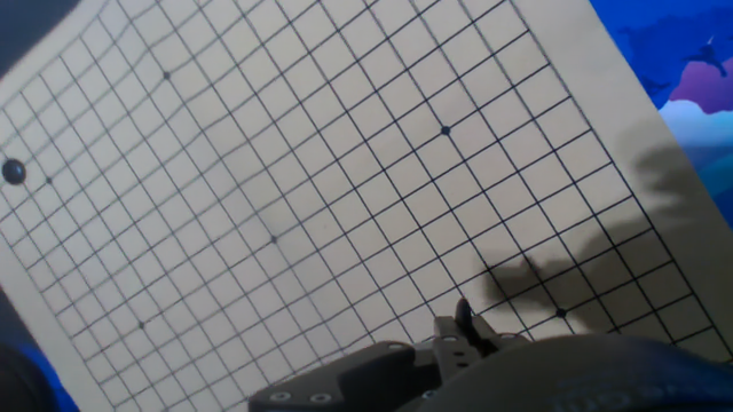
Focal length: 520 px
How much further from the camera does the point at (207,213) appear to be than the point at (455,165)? 52 mm
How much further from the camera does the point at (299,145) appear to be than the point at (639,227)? 46 mm
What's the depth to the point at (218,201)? 375 mm
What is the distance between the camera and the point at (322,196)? 353 mm
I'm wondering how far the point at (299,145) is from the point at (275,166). 23 mm
